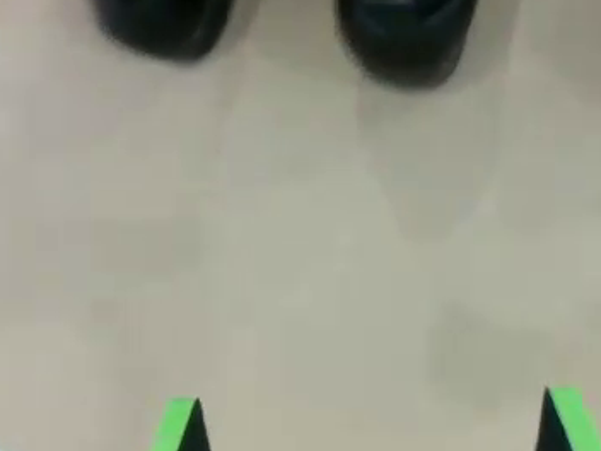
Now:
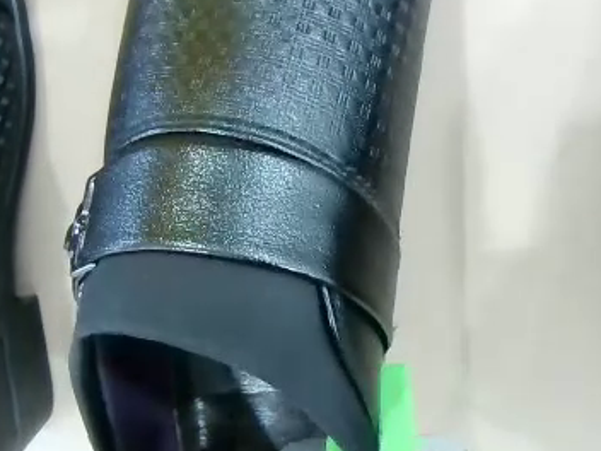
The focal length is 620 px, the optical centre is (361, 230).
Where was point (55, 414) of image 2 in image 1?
[210, 53]
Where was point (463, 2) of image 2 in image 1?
out of view
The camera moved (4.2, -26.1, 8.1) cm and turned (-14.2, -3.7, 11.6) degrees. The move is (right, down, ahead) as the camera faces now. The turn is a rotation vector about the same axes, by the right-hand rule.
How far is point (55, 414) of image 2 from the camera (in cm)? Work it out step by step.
Same point in image 1: (210, 53)
Lens distortion: too large to triangulate
Estimated depth ≈ 25.4 cm
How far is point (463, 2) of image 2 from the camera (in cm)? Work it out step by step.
Same point in image 1: out of view, so can't triangulate
Estimated depth ≈ 17.0 cm
